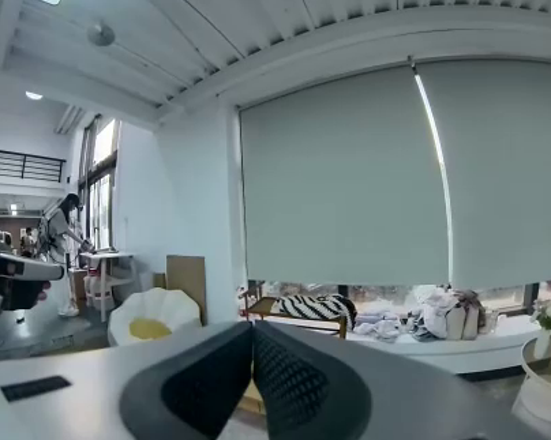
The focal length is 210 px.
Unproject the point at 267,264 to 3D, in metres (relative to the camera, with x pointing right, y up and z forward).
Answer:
(-0.068, -0.425, 1.909)

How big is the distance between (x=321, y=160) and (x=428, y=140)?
0.898 meters

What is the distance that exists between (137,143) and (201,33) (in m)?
2.020

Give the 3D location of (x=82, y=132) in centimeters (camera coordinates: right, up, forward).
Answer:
(-598.6, 278.3, 456.9)

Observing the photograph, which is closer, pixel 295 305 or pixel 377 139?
pixel 295 305

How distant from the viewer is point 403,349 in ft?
3.988

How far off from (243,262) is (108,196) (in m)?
3.624

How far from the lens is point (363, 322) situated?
1488 millimetres

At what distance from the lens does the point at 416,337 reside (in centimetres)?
122.5

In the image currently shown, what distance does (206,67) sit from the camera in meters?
1.801

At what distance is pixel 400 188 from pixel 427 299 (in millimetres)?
871

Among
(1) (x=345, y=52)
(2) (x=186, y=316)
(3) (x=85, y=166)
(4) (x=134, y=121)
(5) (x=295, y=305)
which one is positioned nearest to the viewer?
(5) (x=295, y=305)

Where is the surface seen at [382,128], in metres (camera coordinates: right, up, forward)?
(0.890, 0.747, 1.532)

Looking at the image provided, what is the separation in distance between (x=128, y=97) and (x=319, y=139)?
7.443 feet

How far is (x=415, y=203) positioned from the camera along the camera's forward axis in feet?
4.685

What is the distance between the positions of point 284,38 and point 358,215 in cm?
172.6

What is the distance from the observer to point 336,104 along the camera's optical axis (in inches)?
66.57

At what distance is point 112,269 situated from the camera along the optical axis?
2118 mm

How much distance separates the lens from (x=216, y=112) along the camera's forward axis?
6.590 feet

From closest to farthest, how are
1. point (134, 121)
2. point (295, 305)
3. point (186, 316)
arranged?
point (295, 305) → point (186, 316) → point (134, 121)

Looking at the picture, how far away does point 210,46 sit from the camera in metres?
1.525

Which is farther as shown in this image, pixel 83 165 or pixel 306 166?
pixel 83 165

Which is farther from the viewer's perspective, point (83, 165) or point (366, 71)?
point (83, 165)
